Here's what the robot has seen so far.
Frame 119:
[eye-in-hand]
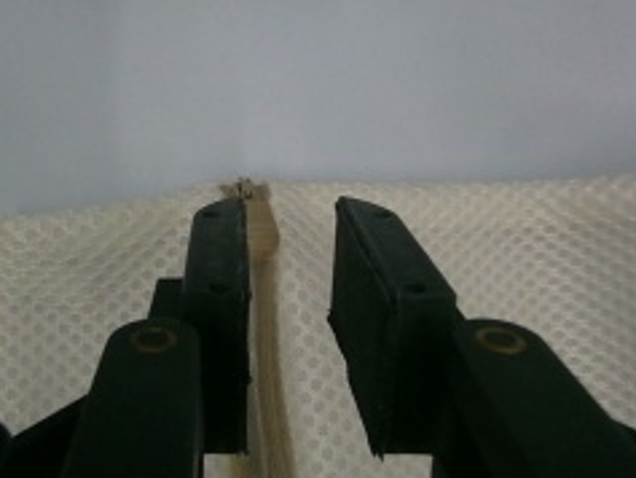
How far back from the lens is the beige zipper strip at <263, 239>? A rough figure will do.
15 cm

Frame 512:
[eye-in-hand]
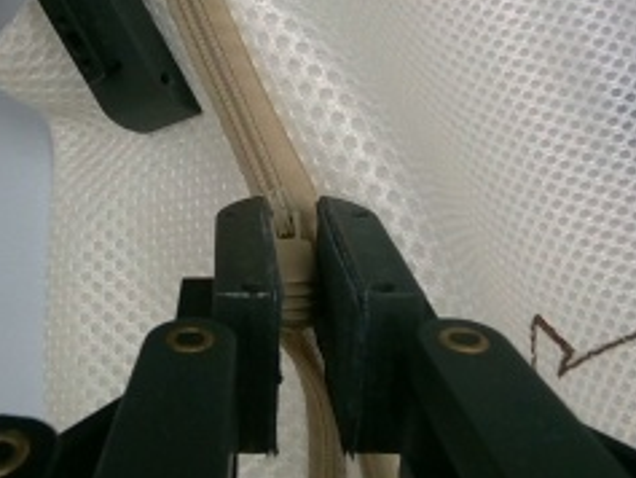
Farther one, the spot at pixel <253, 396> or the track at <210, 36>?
the track at <210, 36>

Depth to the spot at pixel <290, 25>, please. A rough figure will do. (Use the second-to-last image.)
17 cm

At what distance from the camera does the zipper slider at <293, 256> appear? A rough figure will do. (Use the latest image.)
10 cm

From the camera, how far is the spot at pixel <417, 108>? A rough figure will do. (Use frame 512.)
18 cm

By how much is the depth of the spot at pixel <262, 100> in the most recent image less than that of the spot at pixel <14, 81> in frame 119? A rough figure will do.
4 cm

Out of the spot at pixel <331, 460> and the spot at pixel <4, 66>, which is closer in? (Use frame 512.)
the spot at pixel <331, 460>

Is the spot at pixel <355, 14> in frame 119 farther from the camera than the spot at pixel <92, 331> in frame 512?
yes

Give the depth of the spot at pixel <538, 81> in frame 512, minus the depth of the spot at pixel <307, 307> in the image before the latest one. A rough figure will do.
4 cm

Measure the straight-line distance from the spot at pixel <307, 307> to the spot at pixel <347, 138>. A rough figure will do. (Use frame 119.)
5 cm

